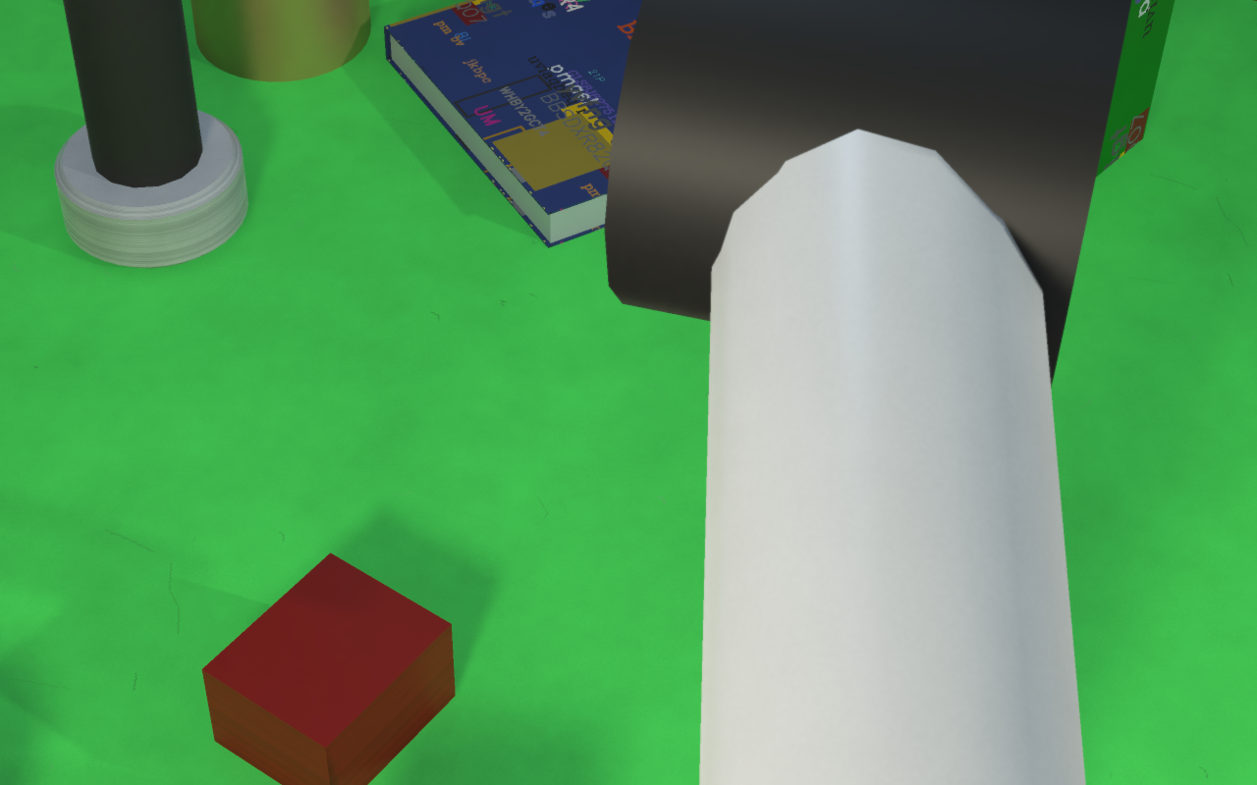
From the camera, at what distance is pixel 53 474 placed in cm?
89.7

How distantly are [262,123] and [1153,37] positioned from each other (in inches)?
16.47

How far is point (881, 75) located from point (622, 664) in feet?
1.760

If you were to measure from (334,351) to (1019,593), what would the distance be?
697 mm

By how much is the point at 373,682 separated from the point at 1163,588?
1.021 feet

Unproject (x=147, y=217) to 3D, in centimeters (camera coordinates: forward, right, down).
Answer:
(96.4, -20.8, -7.6)

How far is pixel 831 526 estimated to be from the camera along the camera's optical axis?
28.1 cm

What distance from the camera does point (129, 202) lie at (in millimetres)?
966

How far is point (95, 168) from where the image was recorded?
0.981 metres

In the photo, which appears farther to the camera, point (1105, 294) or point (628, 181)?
point (1105, 294)

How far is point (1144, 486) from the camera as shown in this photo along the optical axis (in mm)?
905

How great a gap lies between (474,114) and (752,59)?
730mm

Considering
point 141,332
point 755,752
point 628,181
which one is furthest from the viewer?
point 141,332

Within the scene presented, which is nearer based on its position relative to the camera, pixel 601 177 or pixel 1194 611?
pixel 1194 611

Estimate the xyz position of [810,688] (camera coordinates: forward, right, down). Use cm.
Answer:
(26.9, 2.2, 3.6)

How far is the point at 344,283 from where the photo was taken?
3.228 ft

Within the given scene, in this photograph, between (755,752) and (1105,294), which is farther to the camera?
(1105,294)

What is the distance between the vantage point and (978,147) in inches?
12.41

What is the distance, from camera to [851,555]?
277 millimetres

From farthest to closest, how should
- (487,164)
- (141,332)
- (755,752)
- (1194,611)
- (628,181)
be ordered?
(487,164)
(141,332)
(1194,611)
(628,181)
(755,752)

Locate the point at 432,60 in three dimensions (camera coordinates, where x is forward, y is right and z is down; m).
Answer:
(1.070, -0.094, -0.160)

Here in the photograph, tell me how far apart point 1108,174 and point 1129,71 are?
0.056m

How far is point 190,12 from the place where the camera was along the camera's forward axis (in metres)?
1.130
